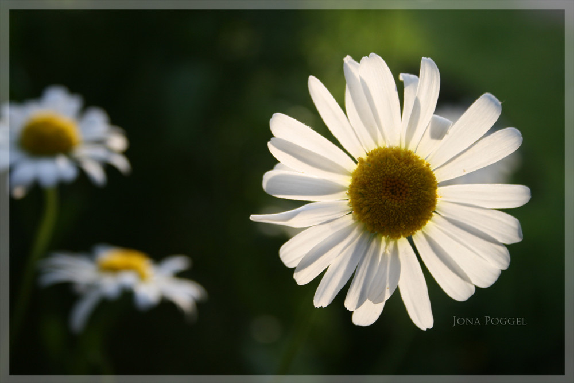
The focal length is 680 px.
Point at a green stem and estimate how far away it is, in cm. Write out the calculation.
Pixel: (33, 262)
Edge pixels: (11, 348), (55, 188)
Size in pixels = √((55 − 11)² + (348 − 188)²) = 166 px
True size ≈ 3.8 cm
Depth = focal length × true size ÷ size in pixels = 680 × 3.8 ÷ 166 = 15.6 cm
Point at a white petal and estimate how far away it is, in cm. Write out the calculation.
Pixel: (306, 214)
Edge pixels: (251, 220), (350, 208)
Size in pixels = √((350 − 251)² + (220 − 208)²) = 100 px
True size ≈ 1.7 cm
Depth = focal length × true size ÷ size in pixels = 680 × 1.7 ÷ 100 = 11.6 cm
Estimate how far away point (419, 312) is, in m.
0.122
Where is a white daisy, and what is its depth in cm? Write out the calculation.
Pixel: (393, 193)
Edge pixels: (274, 115), (492, 283)
Size in pixels = √((492 − 274)² + (283 − 115)²) = 275 px
True size ≈ 4.9 cm
Depth = focal length × true size ÷ size in pixels = 680 × 4.9 ÷ 275 = 12.1 cm
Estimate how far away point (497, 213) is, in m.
0.121
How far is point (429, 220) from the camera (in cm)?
12.5
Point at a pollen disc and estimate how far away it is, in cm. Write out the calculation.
Pixel: (392, 192)
Edge pixels: (375, 149), (410, 234)
Size in pixels = √((410 − 375)² + (234 − 149)²) = 92 px
True size ≈ 1.6 cm
Depth = focal length × true size ÷ size in pixels = 680 × 1.6 ÷ 92 = 11.8 cm
